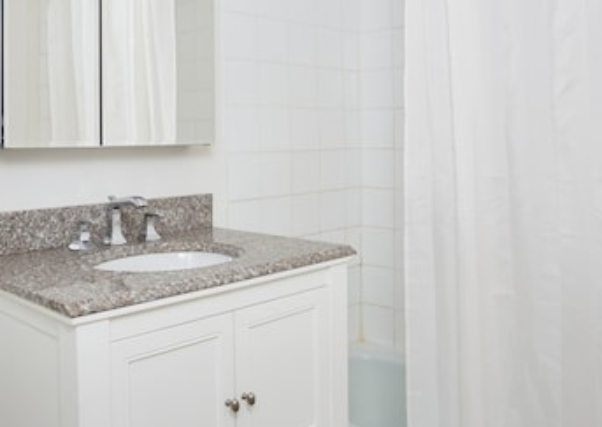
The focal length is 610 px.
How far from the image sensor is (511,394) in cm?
164

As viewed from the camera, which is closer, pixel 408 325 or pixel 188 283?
pixel 188 283

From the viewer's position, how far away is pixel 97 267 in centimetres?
138

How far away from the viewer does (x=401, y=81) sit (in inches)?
88.7

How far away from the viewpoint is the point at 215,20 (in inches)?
71.5

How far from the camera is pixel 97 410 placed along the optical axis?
1.04 metres

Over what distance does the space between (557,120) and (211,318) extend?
2.96 feet

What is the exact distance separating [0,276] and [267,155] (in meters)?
1.03

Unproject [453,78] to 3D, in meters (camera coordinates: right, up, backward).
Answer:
(0.38, 0.35, -1.60)

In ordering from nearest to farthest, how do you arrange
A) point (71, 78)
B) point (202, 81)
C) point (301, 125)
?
point (71, 78)
point (202, 81)
point (301, 125)

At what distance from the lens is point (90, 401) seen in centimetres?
103

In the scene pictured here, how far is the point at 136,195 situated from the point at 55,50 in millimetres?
447

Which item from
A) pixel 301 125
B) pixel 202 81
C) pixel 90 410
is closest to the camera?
pixel 90 410

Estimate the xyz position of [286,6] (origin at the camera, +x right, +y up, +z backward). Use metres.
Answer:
(-0.05, 0.71, -2.04)

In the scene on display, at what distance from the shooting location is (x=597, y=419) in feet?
4.93

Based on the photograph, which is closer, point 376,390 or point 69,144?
point 69,144

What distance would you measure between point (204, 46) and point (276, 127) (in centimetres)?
41

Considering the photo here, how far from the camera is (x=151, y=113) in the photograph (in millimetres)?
1616

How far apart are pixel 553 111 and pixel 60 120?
1159 mm

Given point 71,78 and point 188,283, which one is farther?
point 71,78

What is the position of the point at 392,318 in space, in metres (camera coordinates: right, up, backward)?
(0.32, -0.37, -2.35)

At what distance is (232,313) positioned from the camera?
1.27 m

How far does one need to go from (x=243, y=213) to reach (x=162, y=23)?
2.14ft
